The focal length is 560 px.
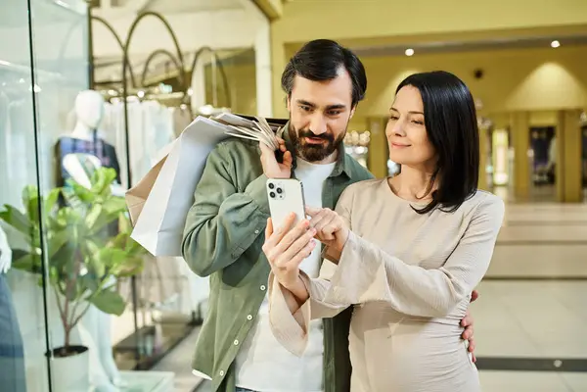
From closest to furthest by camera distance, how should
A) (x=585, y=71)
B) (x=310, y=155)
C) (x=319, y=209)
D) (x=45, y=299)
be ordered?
1. (x=319, y=209)
2. (x=310, y=155)
3. (x=45, y=299)
4. (x=585, y=71)

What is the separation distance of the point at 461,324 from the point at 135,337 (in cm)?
358

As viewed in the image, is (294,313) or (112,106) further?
(112,106)

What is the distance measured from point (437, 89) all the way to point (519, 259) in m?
7.18

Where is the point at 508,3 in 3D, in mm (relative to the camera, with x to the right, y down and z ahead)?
(2187, -1958, 5719)

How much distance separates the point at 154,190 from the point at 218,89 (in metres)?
4.62

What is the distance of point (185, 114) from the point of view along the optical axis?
471 centimetres

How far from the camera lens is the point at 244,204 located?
3.89 ft

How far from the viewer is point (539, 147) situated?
24.1 meters

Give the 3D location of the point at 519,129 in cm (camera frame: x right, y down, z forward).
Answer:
(741, -216, 1838)

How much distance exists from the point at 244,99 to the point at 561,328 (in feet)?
12.4

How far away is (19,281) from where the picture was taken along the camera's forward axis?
237 centimetres

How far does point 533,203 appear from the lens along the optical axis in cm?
1614

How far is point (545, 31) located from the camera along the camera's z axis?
19.7ft

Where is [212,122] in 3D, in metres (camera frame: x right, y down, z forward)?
(-0.18, -0.16, 1.23)

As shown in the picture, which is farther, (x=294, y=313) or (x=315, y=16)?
(x=315, y=16)

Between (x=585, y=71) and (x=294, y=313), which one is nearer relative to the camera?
(x=294, y=313)

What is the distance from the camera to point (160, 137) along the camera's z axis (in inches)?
172

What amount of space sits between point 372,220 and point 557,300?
4966 millimetres

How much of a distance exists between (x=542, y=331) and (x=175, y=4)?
13.9 ft

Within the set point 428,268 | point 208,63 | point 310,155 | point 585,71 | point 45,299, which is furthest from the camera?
point 585,71

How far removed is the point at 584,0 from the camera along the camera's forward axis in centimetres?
554

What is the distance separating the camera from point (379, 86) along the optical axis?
11.0 metres
